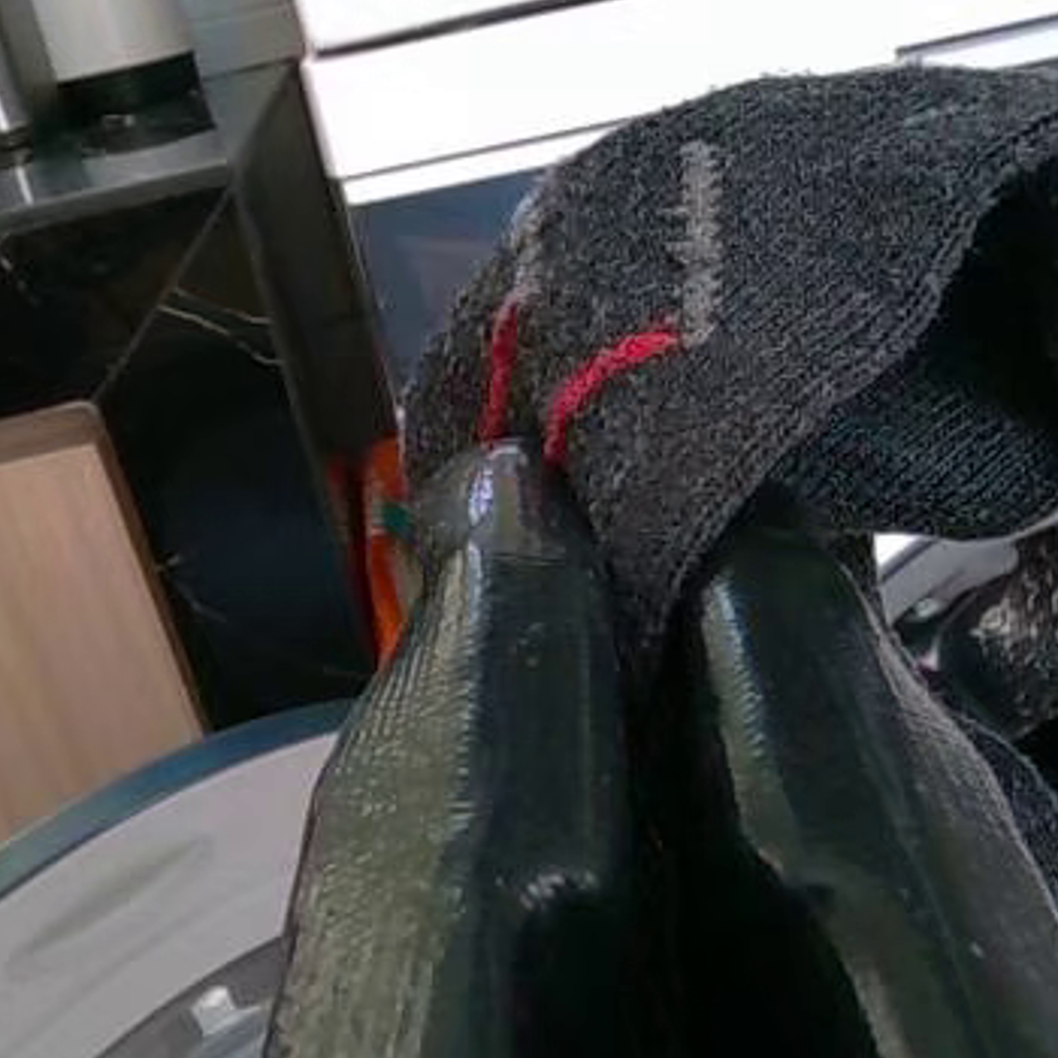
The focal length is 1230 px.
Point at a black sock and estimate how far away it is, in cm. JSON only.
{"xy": [820, 279], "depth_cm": 8.3}
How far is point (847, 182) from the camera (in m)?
0.087
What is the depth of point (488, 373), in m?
0.116
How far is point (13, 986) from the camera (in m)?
0.326
